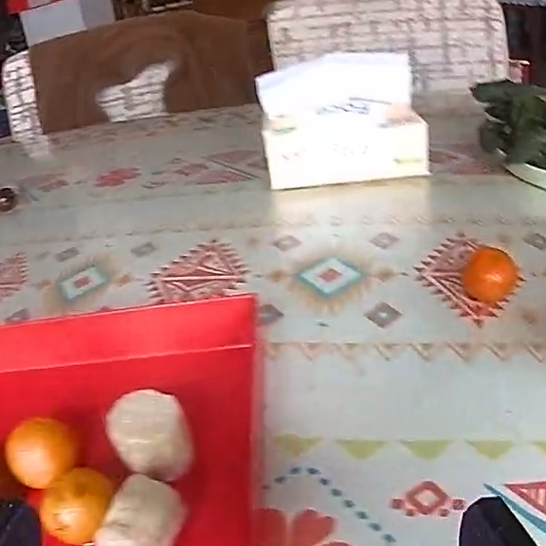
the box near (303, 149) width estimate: 55 millimetres.
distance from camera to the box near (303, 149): 463 millimetres.
